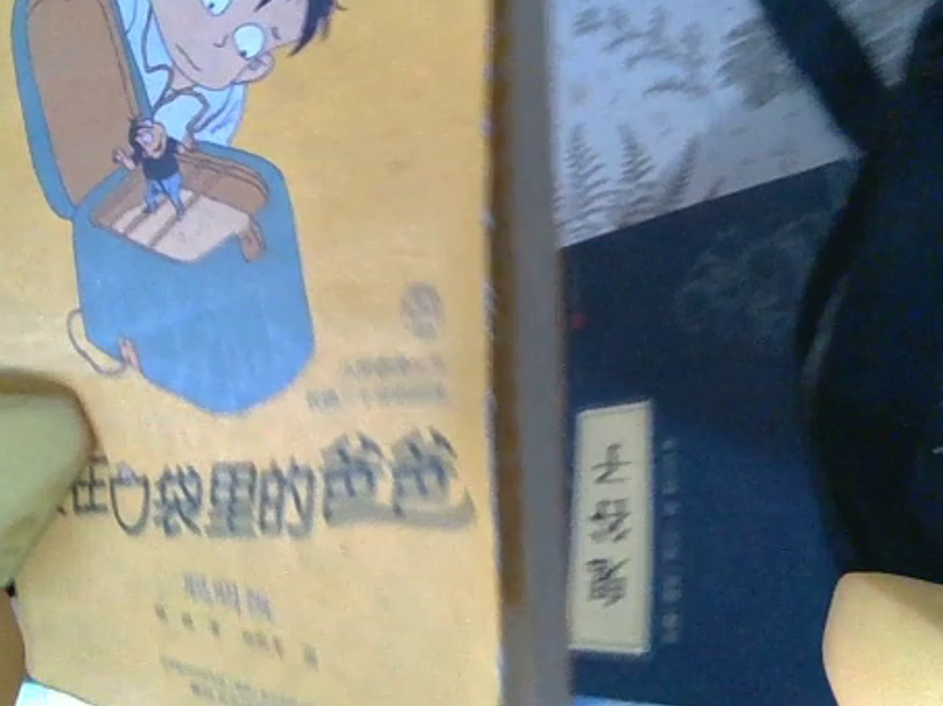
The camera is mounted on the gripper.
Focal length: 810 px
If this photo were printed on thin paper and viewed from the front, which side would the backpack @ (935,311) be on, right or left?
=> right
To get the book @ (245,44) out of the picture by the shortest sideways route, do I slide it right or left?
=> left
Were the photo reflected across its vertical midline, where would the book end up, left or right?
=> right
